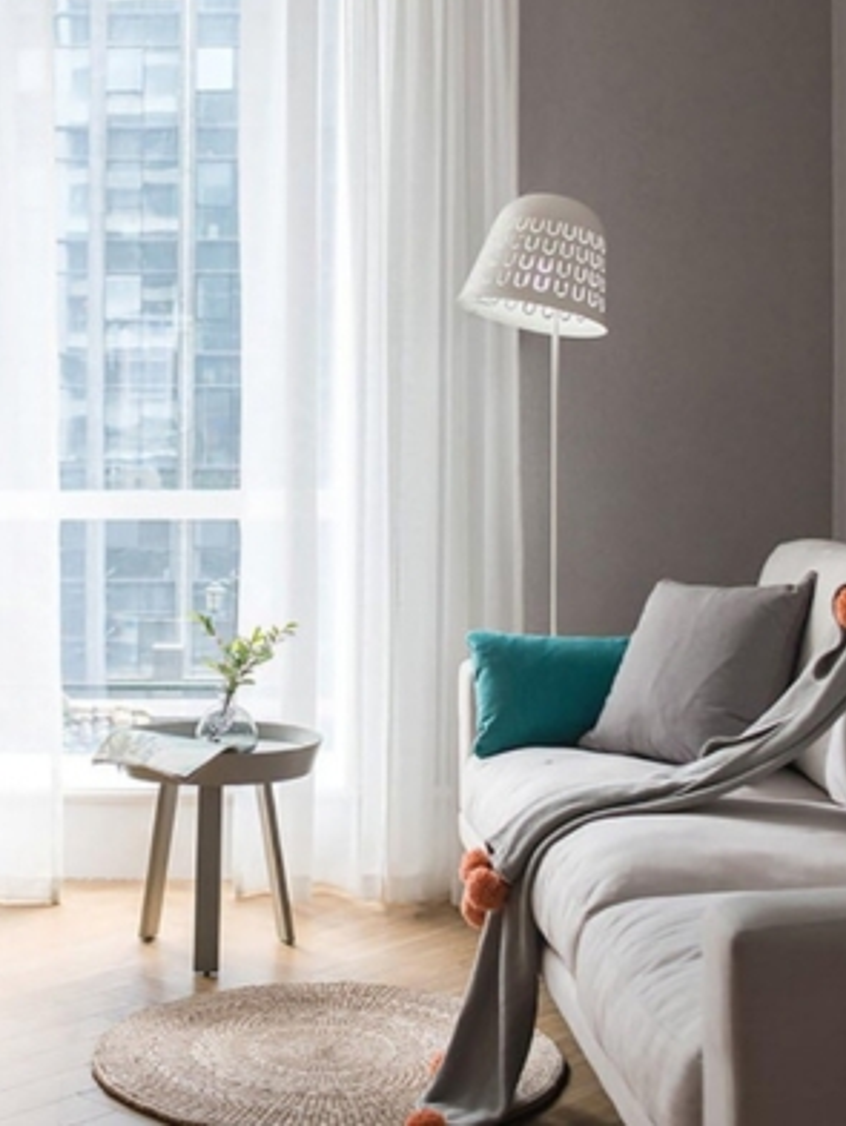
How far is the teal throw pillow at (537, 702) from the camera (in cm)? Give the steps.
Edge pixels: (467, 642), (627, 642)
Actual size ≈ 32.9 cm
Apparent size = 627 - 467 = 160 px
Focal length ≈ 1810 px
Distance from the camera = focal length · actual size / apparent size = 1810 · 32.9 / 160 = 372.2 cm
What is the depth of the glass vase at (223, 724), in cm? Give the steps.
Edge pixels: (195, 730), (258, 730)
Actual size ≈ 13.3 cm
Apparent size = 258 - 195 = 63 px
Distance from the camera = focal length · actual size / apparent size = 1810 · 13.3 / 63 = 382.1 cm
